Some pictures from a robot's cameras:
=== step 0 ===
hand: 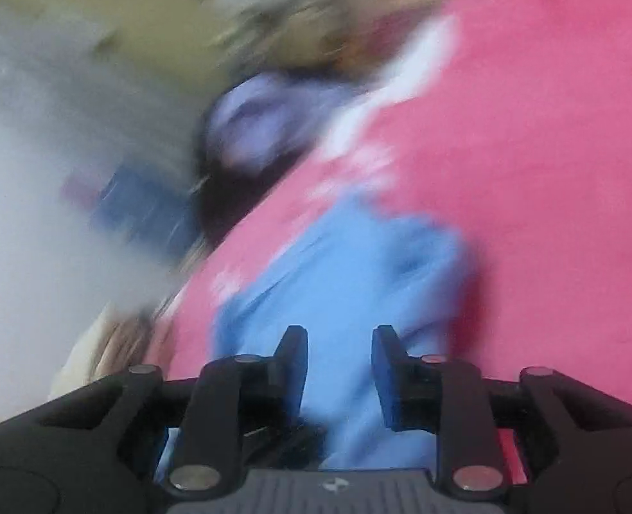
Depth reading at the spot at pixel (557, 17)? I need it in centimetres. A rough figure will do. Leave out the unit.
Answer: 24
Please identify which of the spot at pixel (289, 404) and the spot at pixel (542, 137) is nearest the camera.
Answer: spot at pixel (289, 404)
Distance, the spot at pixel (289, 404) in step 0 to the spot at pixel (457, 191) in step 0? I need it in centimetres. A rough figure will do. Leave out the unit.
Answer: 21
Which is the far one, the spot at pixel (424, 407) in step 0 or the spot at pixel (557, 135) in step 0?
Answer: spot at pixel (557, 135) in step 0
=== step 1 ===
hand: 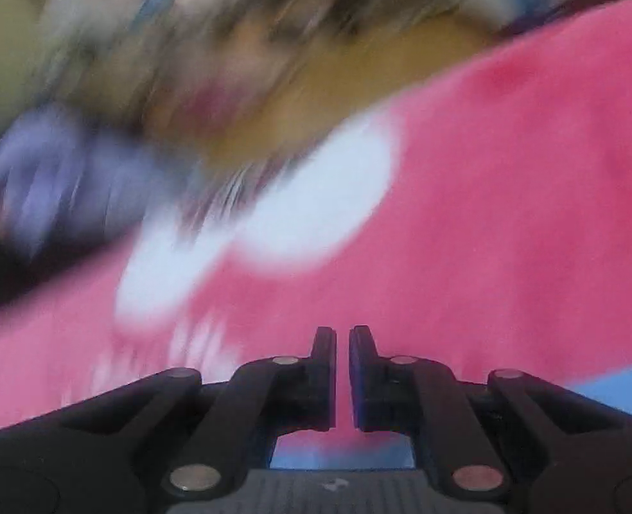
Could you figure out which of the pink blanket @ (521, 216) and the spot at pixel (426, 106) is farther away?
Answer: spot at pixel (426, 106)
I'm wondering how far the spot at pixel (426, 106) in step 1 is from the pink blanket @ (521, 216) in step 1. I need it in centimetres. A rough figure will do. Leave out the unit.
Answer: 11
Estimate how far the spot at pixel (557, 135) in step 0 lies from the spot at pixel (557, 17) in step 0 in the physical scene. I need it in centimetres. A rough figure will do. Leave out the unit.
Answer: 10
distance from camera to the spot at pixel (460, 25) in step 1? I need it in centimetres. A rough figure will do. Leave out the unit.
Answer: 148
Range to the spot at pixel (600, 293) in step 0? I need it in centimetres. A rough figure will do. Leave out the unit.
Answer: 16
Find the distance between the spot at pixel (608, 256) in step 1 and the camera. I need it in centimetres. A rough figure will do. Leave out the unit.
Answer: 16
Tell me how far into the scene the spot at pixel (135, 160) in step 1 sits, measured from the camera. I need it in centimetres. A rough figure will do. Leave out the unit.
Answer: 64
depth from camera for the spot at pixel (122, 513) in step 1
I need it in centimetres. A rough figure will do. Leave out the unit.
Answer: 5
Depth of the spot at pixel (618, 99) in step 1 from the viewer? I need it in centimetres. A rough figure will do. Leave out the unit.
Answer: 21
